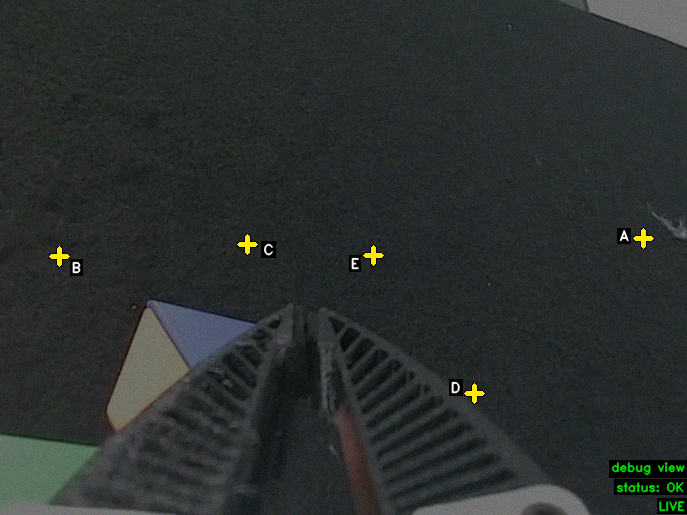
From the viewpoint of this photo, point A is 26.7 cm away.
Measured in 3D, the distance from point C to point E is 4.6 cm.
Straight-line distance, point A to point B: 22.8 cm.
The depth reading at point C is 21.8 cm.
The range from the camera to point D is 20.8 cm.
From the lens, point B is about 20.0 cm away.
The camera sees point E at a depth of 22.8 cm.
